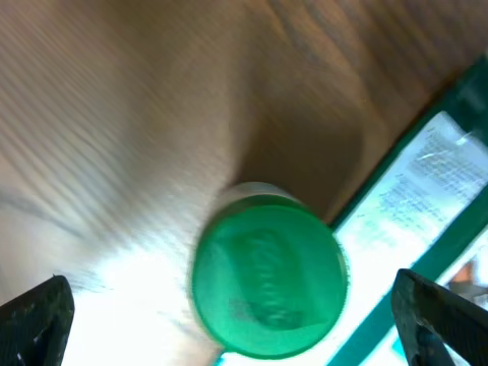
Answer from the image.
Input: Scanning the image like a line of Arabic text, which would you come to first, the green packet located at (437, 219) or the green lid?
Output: the green packet
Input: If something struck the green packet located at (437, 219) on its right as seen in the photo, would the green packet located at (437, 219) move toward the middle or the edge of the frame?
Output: the middle
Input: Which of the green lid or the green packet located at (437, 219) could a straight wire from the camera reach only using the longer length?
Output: the green packet
